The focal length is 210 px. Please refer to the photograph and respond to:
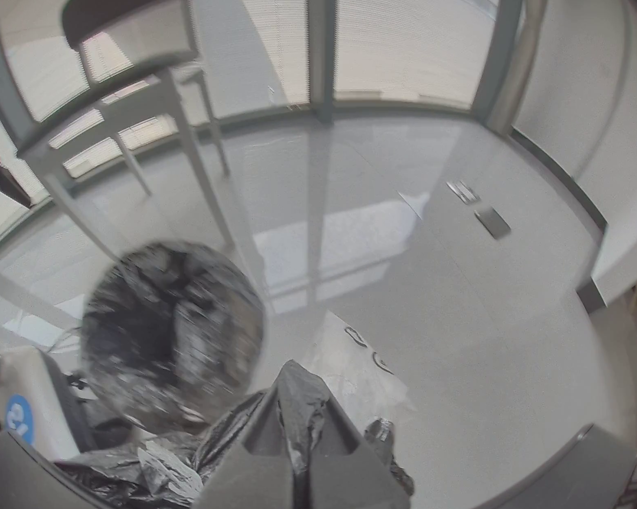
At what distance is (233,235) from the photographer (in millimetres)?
570

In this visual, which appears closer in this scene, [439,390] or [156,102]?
[156,102]

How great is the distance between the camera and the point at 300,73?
902 mm

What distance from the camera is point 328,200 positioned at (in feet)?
2.191

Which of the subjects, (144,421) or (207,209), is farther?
(207,209)

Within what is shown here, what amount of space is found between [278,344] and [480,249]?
668 mm

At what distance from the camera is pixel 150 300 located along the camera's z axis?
0.230 meters

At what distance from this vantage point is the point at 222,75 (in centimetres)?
76.4

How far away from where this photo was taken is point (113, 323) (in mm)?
210

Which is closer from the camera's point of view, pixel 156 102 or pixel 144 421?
pixel 144 421

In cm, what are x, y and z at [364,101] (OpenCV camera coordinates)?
(29.3, -91.9, 111.2)

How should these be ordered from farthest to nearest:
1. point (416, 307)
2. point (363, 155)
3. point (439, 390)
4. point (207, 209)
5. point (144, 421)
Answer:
point (363, 155), point (207, 209), point (416, 307), point (439, 390), point (144, 421)

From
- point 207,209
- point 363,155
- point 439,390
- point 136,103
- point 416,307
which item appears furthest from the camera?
point 363,155

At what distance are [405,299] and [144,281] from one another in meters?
0.521

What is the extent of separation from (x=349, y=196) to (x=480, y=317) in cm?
52.4

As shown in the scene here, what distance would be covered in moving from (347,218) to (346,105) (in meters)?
0.844

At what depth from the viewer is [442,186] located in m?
0.767

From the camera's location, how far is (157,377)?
18.0cm

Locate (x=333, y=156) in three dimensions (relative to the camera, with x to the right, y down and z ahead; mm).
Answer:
(66, -397, 823)

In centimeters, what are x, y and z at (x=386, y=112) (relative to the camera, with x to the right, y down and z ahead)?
(44.0, -88.1, 115.9)

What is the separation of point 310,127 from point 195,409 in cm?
115.9

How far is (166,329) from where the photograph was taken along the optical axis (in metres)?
0.258

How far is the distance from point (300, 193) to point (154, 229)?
19.96 inches
